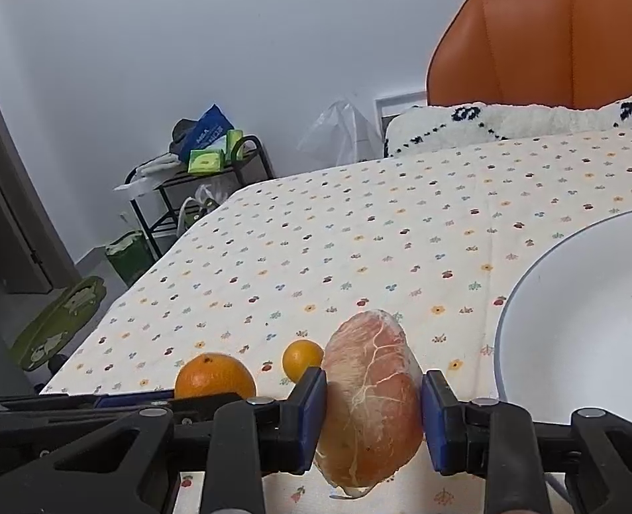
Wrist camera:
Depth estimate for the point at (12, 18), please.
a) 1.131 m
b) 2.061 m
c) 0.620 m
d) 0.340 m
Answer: b) 2.061 m
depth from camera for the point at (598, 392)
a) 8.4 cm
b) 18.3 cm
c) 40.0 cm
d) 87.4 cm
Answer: b) 18.3 cm
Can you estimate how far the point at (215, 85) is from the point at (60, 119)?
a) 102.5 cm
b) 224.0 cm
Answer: a) 102.5 cm
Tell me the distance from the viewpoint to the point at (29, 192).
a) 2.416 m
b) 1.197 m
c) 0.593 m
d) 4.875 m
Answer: a) 2.416 m
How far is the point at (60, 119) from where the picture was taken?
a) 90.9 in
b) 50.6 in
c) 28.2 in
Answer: a) 90.9 in
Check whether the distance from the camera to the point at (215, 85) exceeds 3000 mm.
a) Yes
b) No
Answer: b) No
